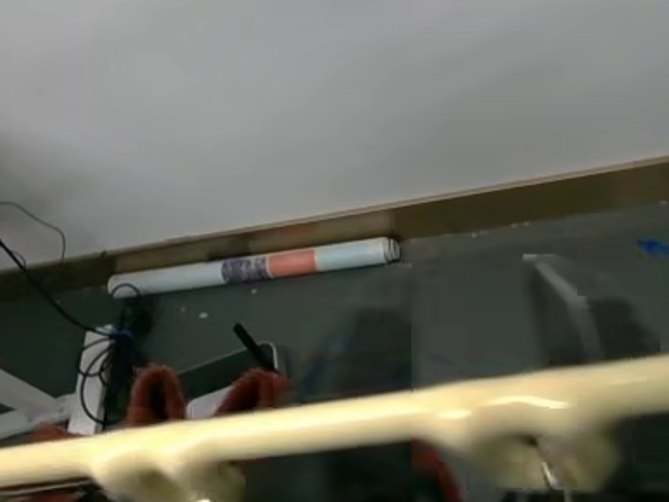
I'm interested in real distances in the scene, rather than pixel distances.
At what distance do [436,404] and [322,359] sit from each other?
14 millimetres

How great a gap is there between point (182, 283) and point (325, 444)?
124.4 centimetres

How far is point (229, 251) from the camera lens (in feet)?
4.208

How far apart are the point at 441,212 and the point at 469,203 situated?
0.167 ft

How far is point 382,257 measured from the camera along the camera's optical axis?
45.83 inches

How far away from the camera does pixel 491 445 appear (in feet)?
0.218

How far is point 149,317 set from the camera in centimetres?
130.2

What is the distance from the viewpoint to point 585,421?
65mm

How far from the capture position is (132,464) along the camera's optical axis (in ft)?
0.239

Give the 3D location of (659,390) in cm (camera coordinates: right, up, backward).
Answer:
(3.2, -1.4, -6.5)

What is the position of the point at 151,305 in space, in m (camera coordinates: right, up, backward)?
(-0.339, -0.100, -1.319)

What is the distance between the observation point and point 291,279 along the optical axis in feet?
4.017

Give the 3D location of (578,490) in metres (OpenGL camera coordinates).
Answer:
(0.025, -0.024, -0.067)

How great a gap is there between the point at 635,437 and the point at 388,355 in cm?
2.7

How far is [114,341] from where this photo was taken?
1.236 metres

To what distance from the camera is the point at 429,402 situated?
0.066m
